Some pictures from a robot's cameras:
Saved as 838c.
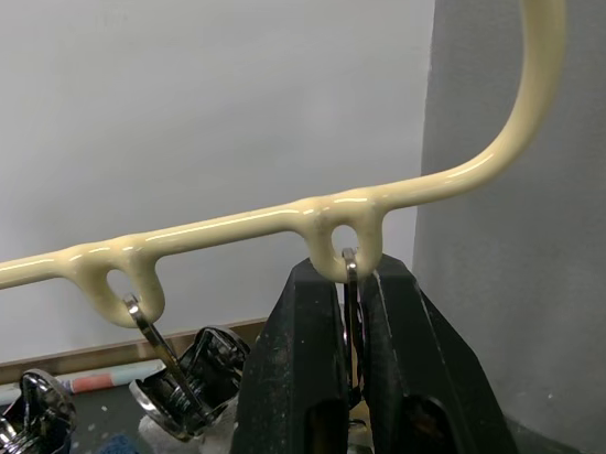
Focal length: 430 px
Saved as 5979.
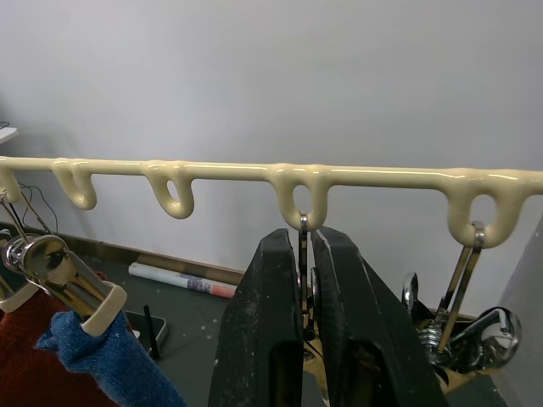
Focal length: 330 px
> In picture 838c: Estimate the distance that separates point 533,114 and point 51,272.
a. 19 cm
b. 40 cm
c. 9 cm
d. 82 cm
c
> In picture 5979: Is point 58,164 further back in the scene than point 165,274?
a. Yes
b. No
b
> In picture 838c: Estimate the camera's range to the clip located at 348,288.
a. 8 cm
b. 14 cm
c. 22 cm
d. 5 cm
a
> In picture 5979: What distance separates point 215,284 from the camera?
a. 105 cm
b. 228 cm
a
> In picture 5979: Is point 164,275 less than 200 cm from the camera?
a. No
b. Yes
b
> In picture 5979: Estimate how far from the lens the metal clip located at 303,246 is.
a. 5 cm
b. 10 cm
b
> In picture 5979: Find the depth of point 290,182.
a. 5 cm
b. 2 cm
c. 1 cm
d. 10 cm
d
